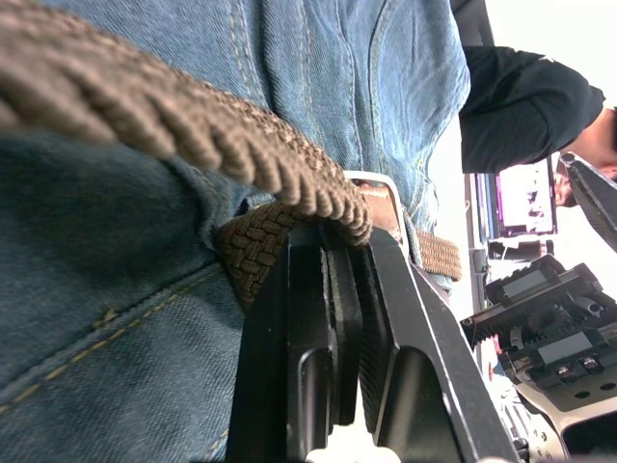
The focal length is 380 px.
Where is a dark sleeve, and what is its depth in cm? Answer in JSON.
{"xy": [521, 107], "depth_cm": 82.2}
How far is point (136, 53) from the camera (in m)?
0.051
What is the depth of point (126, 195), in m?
0.087
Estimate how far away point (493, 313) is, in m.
0.174
